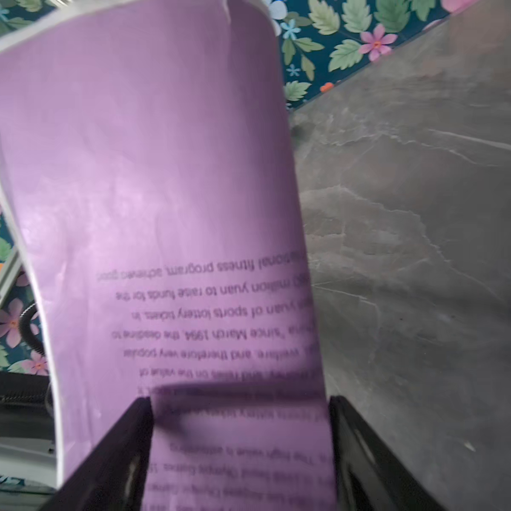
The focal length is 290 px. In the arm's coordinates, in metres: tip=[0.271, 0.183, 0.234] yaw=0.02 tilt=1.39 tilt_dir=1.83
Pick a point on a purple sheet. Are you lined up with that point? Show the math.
Purple sheet: at (137, 128)
Spot straight below the gripper: (502, 493)
Gap right in the picture ≈ 0.036 m (as if seen from straight overhead; perspective puts the point's pixel left of the landing spot)
Gap up in the picture ≈ 0.049 m
Picture right, in the arm's axes = (cos(yaw), sin(yaw)) = (cos(0.02), sin(0.02)) = (1.000, 0.020)
Picture up, in the arm's axes = (-sin(yaw), cos(yaw)) = (-0.020, 1.000)
Move = gap right × picture right + gap up × picture up = 0.036 × (1.000, 0.020) + 0.049 × (-0.020, 1.000) = (0.035, 0.050) m
Target = tip + move = (0.271, 0.183) + (0.035, 0.050) = (0.306, 0.233) m
Length of the move = √(0.035² + 0.050²) = 0.061 m
Lined up (within 0.02 m)? 0.061 ≥ 0.02, so no
